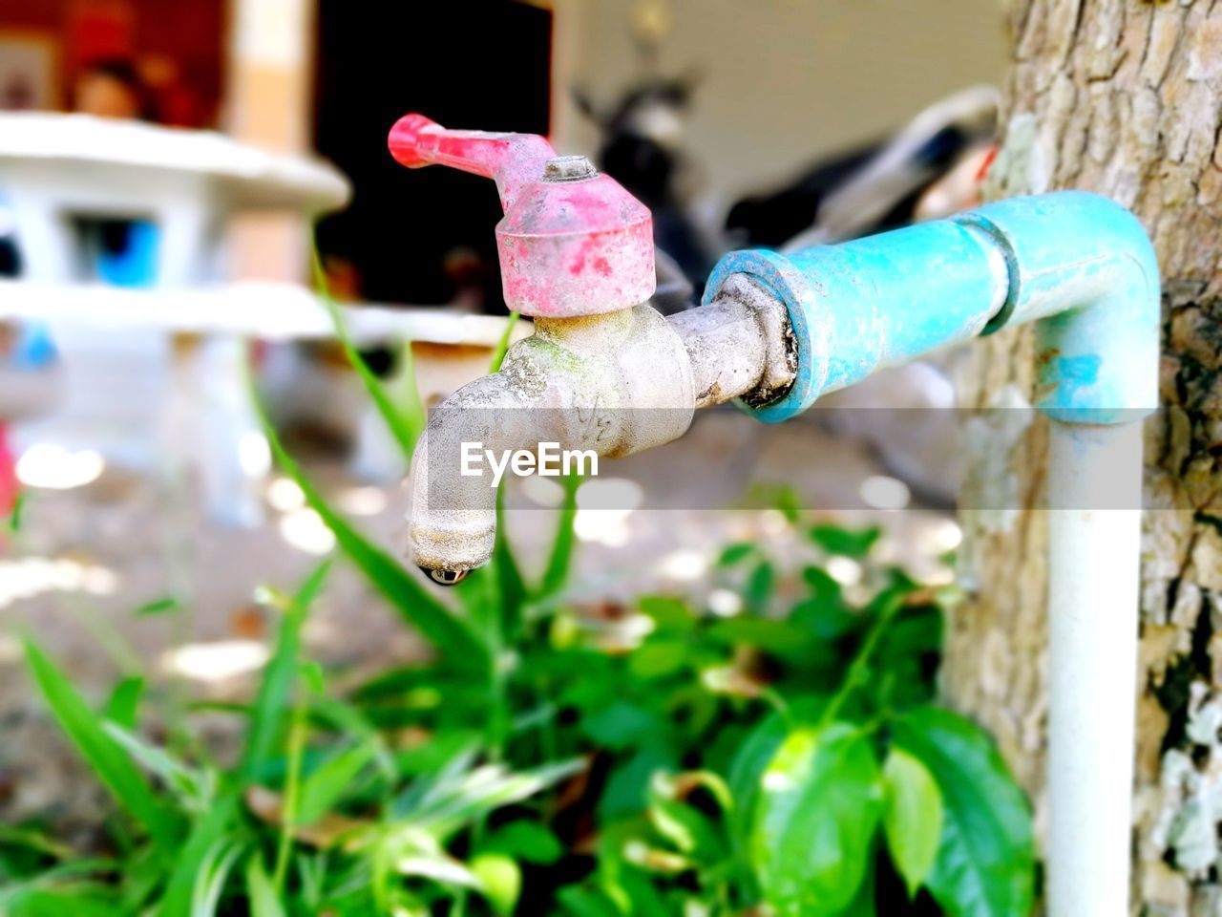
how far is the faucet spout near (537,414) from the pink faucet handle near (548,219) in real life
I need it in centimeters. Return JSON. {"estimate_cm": 3.6}
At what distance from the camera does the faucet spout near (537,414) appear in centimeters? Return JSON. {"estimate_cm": 33.3}
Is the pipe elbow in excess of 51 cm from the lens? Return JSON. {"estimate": false}
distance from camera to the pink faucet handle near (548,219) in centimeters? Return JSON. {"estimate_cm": 32.3}
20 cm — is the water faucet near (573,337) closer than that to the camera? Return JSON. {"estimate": false}
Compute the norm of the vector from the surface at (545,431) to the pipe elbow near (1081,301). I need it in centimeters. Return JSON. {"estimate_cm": 12.2}
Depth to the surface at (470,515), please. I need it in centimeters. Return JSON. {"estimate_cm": 32.5}
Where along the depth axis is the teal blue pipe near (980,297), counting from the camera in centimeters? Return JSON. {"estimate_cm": 36.0}
